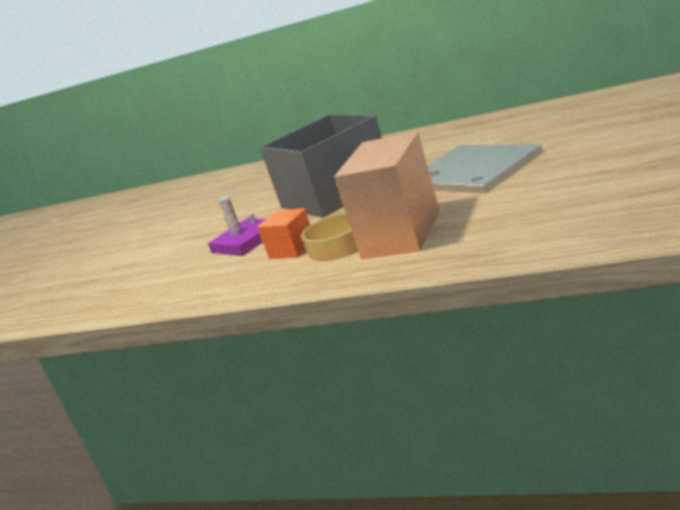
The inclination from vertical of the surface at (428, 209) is 0°.
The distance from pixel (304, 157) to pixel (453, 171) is 0.177 m.
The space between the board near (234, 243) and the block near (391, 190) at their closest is 0.141 m.
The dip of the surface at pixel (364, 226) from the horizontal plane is 90°.
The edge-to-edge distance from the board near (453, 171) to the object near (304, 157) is 0.040 m.
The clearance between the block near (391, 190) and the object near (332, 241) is 0.005 m.
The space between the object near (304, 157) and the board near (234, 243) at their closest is 0.042 m.
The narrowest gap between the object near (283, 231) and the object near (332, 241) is 0.005 m.
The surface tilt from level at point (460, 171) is 0°.
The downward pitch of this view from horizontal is 22°.
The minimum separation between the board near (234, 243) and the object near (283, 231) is 0.038 m.
